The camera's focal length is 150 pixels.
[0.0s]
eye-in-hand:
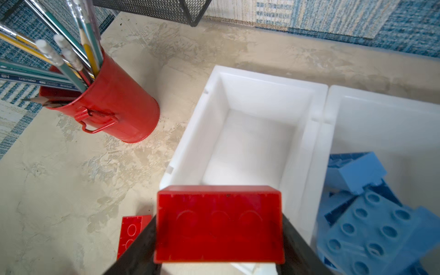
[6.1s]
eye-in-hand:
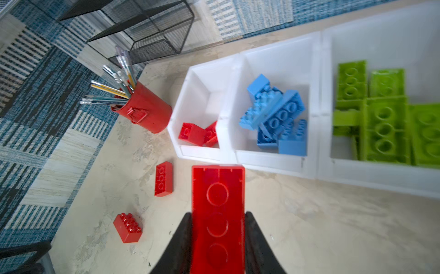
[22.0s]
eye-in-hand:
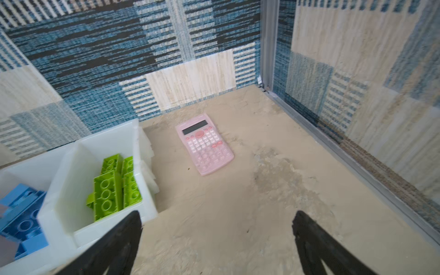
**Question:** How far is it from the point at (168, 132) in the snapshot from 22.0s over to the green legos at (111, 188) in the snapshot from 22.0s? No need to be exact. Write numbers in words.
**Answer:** one hundred eighty-two millimetres

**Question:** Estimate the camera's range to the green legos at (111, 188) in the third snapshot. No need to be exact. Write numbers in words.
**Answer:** two hundred forty-two millimetres

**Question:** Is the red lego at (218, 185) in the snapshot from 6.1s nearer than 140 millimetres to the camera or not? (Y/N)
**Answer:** Y

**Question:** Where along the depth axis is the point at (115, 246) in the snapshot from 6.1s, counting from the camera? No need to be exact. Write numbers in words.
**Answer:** three hundred forty-nine millimetres

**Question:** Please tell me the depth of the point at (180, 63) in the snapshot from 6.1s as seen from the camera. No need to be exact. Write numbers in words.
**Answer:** five hundred thirty-three millimetres

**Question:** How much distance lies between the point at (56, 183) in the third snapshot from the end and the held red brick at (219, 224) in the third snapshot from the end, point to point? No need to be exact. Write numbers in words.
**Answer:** three hundred seventy millimetres

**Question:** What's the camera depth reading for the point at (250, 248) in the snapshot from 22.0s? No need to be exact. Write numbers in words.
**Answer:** two hundred two millimetres

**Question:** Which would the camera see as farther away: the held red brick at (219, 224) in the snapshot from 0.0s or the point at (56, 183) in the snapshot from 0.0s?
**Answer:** the point at (56, 183) in the snapshot from 0.0s

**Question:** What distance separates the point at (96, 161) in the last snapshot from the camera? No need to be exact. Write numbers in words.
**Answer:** three hundred eleven millimetres

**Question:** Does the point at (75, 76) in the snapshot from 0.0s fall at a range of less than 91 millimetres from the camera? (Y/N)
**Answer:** N

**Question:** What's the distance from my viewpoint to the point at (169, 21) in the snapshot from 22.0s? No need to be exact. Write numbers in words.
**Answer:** three hundred sixty-nine millimetres

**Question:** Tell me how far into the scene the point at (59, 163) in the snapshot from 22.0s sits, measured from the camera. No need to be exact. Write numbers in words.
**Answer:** two hundred eighty-six millimetres

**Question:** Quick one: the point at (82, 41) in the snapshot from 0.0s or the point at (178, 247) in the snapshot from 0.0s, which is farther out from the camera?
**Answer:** the point at (82, 41) in the snapshot from 0.0s

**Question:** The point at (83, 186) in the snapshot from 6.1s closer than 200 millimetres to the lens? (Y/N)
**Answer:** N

